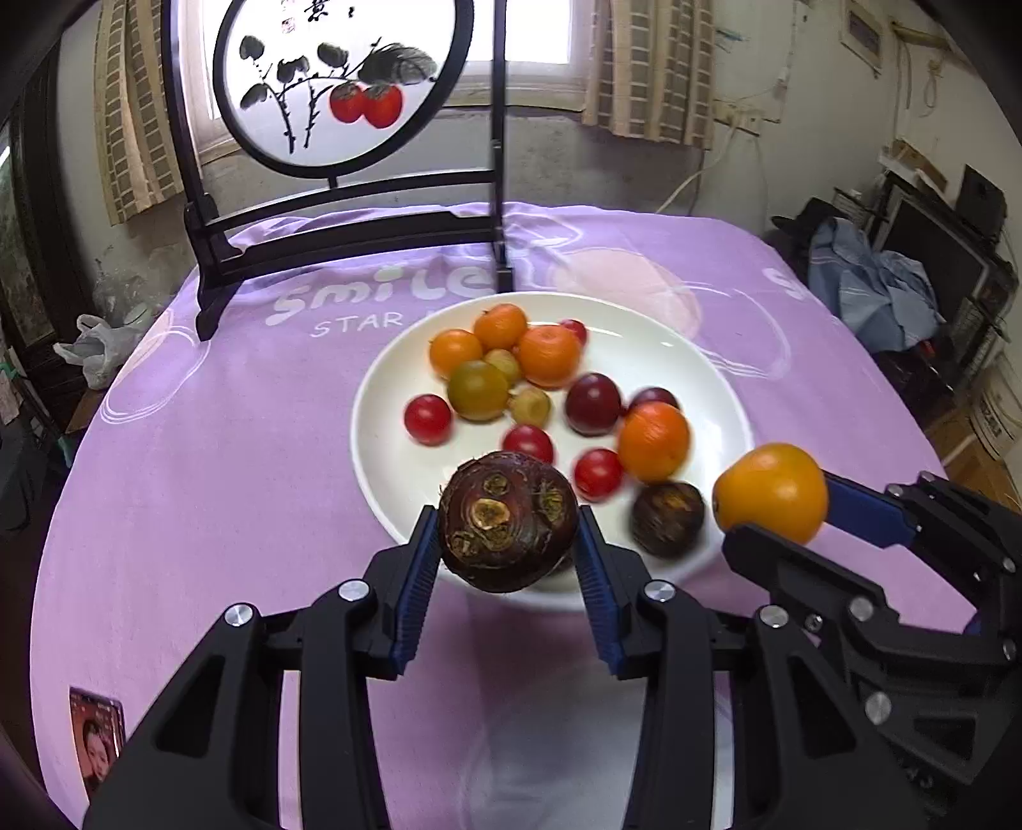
toward the big orange seen at (775,488), the camera-relative depth direction for the white plate seen at (402,474): closer
To place the big orange seen at (775,488) at the red tomato seen at (427,413), the robot would have to move it horizontally to the left in the image.
The big orange seen at (775,488) lies, in relation to the white plate seen at (402,474), on the right side of it in the image.
In terms of distance from the viewer, the red tomato seen at (427,413) is, compared with the big orange seen at (775,488), farther.
